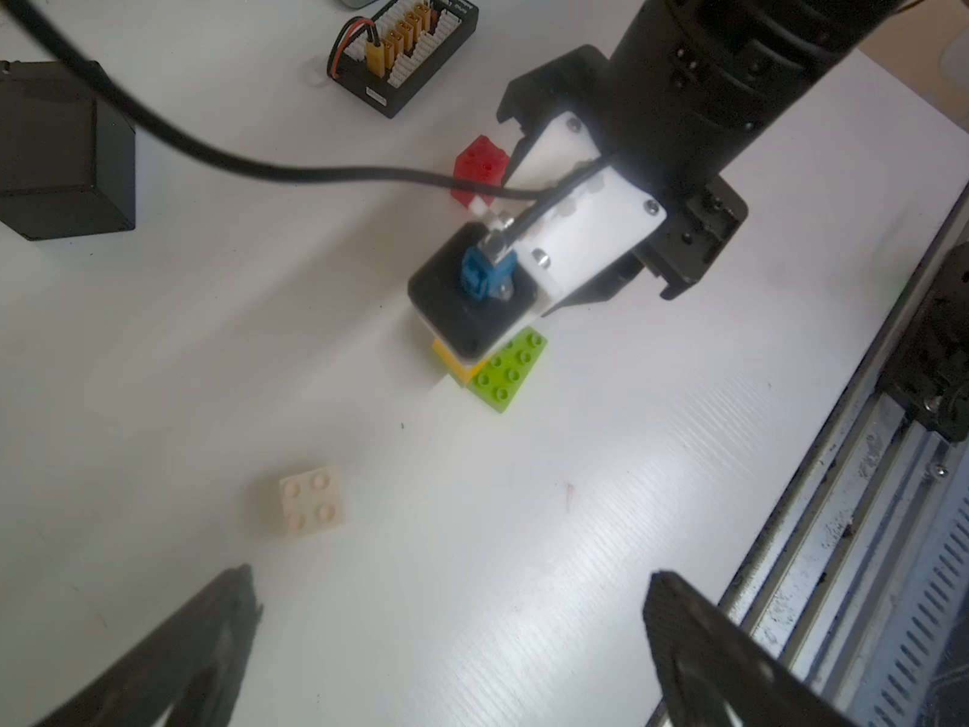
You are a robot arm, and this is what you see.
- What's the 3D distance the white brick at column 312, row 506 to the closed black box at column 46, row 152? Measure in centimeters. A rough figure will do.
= 27
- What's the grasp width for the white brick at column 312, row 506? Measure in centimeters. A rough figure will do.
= 3
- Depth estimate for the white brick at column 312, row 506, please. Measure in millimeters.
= 221
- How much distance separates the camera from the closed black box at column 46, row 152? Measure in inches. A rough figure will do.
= 10
